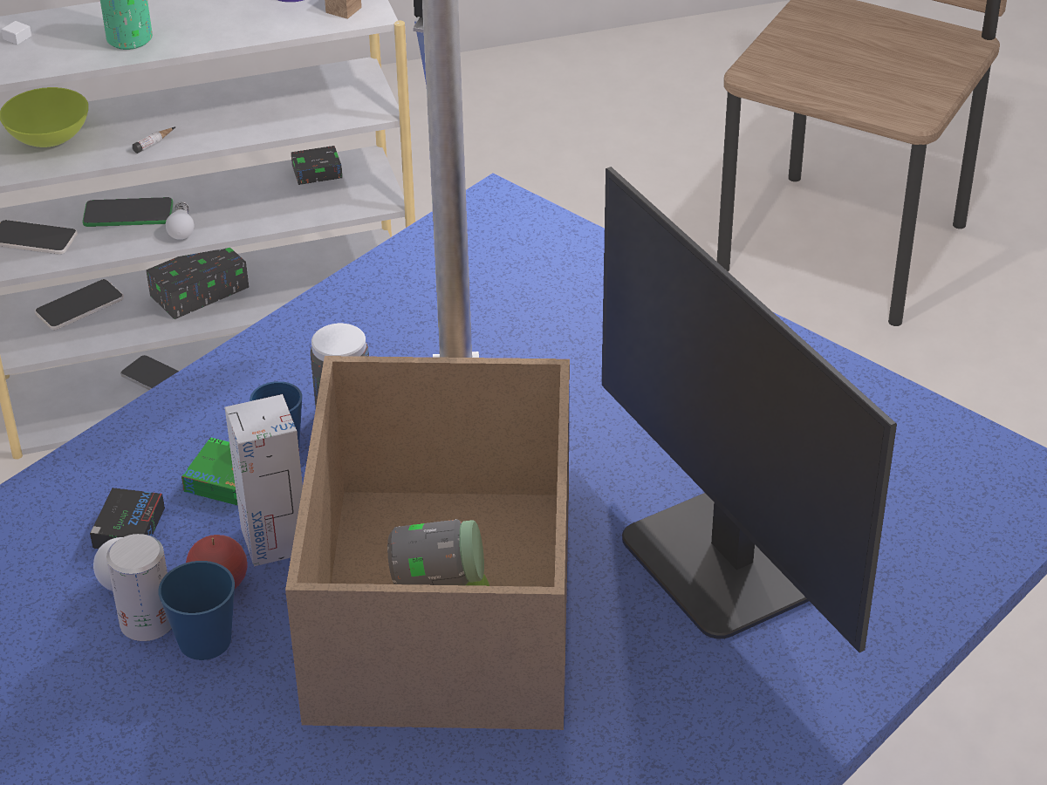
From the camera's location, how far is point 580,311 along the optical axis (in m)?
2.94

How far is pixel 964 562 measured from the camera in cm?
254.9

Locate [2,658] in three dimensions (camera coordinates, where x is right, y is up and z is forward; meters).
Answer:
(-0.618, -0.315, 2.442)

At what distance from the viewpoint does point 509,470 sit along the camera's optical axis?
8.596ft

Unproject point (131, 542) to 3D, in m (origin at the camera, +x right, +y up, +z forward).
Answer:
(-0.460, -0.175, 2.416)

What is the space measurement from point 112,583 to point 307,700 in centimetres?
27.9

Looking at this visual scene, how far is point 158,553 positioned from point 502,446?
46.0 centimetres

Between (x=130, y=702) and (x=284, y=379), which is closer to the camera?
(x=130, y=702)

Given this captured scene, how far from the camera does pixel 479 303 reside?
296.1 cm

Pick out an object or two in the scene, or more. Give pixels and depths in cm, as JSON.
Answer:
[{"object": "box", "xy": [265, 475], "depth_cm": 246.9}, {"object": "can", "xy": [139, 586], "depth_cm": 239.6}]

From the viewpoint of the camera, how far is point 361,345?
2672 mm

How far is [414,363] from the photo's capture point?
8.239ft

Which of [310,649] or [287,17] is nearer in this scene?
[310,649]

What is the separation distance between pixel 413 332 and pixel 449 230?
0.45 m

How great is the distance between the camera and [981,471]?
2676 millimetres

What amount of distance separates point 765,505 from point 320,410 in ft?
1.76

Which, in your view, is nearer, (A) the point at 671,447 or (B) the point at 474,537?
(B) the point at 474,537

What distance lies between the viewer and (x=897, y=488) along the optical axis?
2.65 metres
